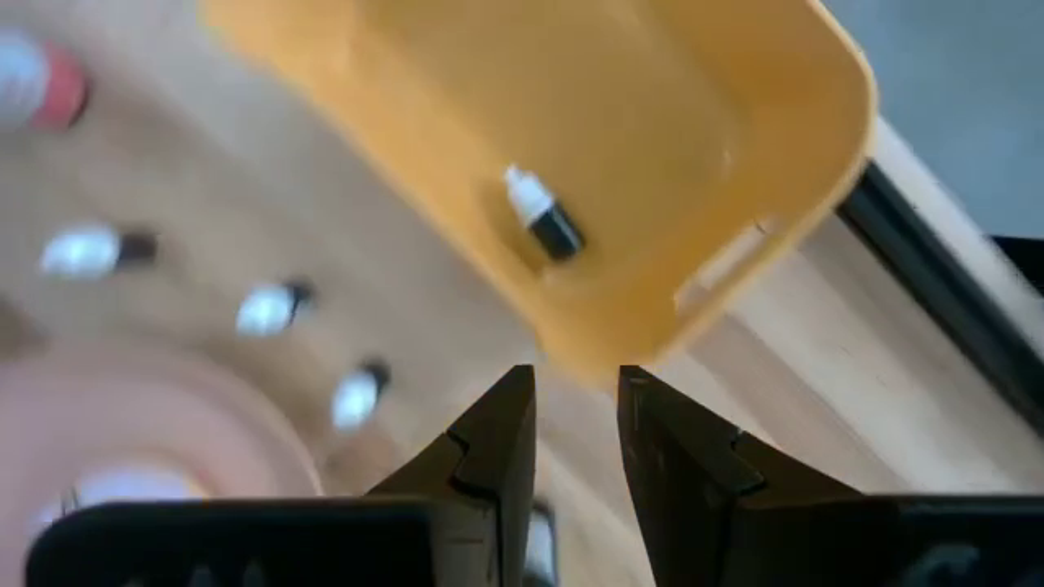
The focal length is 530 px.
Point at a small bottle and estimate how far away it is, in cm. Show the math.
Pixel: (545, 219)
Edges: (508, 172), (574, 255)
Span in the image = √((574 − 508)² + (255 − 172)²) = 106 px
True span ≈ 4.9 cm
Depth = focal length × true span ÷ span in the image = 530 × 4.9 ÷ 106 = 24.5 cm
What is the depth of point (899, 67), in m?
1.023
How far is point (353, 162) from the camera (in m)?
0.254
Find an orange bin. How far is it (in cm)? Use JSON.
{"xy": [679, 108], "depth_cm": 24.2}
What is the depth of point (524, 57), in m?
0.241
